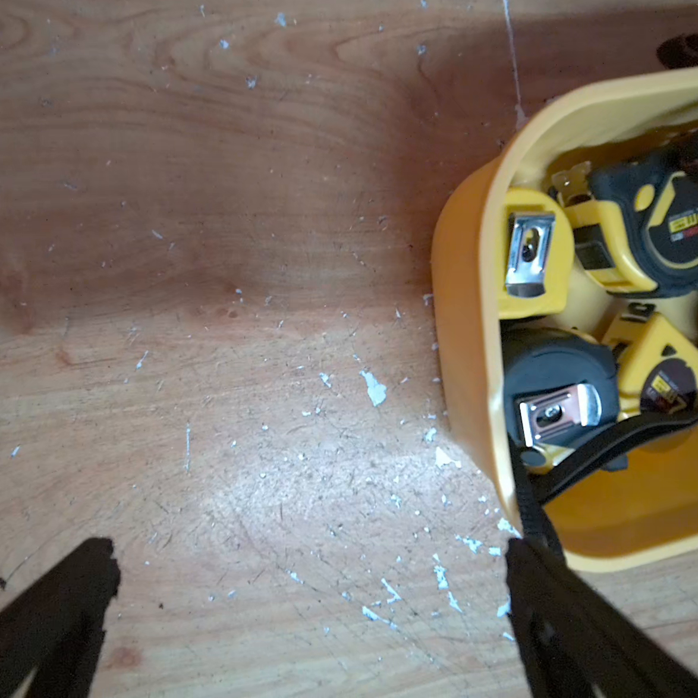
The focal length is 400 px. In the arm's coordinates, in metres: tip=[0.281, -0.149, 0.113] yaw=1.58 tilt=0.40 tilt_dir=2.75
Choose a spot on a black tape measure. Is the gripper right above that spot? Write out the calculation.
Black tape measure: at (561, 387)
Where the gripper would land: (268, 423)
Error right in the image ~ 0.116 m
Error up in the image ~ 0.023 m
Image right, in the arm's axes = (cos(yaw), sin(yaw)) = (cos(1.58), sin(1.58)) = (-0.009, 1.000)
Image up, in the arm's axes = (-sin(yaw), cos(yaw)) = (-1.000, -0.009)
Move = error right * image right + error up * image up = 0.116 * (-0.009, 1.000) + 0.023 * (-1.000, -0.009) = (-0.024, 0.116) m
Target = tip + move = (0.281, -0.149) + (-0.024, 0.116) = (0.257, -0.033) m
Length of the move = sqrt((-0.024)**2 + 0.116**2) = 0.118 m
Lined up (within 0.02 m)? 0.118 >= 0.02, so no
